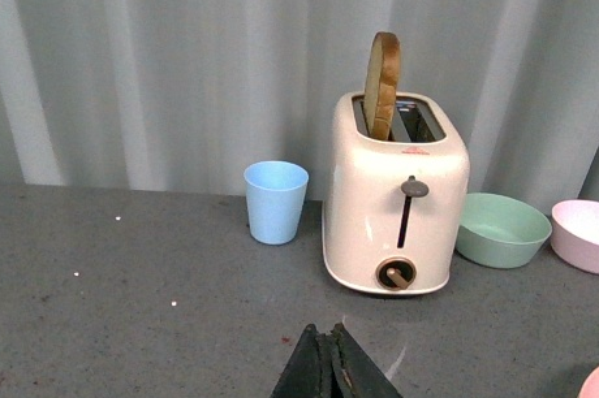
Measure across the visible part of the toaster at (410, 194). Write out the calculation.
Real span ~ 13.1 cm
Edges: (329, 185), (462, 201)
Span in the image = sqrt((462 - 329)**2 + (201 - 185)**2) = 134 px
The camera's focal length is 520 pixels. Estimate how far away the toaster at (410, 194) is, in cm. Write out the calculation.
Distance from the camera = focal length * real span / span in the image = 520 * 13.1 / 134 = 50.8 cm
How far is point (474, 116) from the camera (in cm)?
66.1
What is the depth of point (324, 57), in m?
0.667
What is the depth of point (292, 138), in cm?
73.1
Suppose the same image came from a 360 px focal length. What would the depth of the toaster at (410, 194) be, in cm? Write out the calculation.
Distance from the camera = focal length * real span / span in the image = 360 * 13.1 / 134 = 35.2 cm
